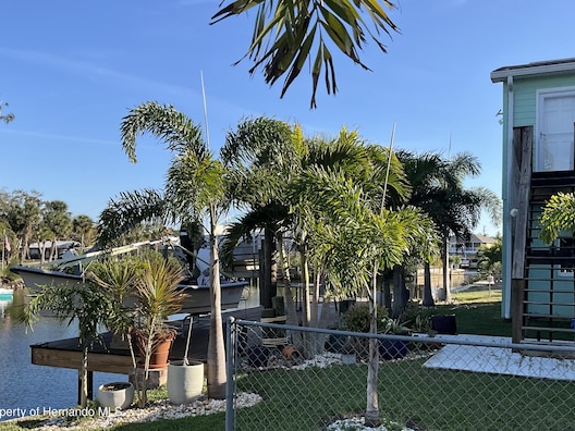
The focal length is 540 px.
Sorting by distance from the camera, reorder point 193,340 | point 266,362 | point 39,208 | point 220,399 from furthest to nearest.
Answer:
point 39,208 > point 193,340 > point 266,362 > point 220,399

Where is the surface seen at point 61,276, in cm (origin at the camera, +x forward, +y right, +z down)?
(1244, -524, 143)

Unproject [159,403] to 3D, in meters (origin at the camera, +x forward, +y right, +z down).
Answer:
(7.20, -1.72, 2.52)

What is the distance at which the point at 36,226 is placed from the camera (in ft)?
181

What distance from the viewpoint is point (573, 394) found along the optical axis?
21.1 feet

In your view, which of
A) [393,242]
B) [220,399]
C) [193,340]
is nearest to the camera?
[393,242]

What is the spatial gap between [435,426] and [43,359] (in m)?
6.78

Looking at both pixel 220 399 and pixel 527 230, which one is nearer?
pixel 220 399

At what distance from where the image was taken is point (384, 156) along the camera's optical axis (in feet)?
29.8

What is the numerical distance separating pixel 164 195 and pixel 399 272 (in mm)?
9464

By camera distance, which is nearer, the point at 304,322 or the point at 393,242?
the point at 393,242

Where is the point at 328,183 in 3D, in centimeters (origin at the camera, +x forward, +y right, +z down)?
(536, 41, -32)

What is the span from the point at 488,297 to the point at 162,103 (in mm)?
17778

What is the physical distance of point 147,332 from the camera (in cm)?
746

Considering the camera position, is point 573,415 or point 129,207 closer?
point 573,415

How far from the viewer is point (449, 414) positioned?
5.77m

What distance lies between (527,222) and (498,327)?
2949 millimetres

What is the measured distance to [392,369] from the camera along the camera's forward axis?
7990mm

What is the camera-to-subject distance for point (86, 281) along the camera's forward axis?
7.69m

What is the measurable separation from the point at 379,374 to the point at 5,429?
485 cm

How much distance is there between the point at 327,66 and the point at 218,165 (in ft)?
17.2

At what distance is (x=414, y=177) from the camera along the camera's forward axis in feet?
44.8

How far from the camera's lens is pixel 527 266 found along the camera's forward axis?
8719 mm
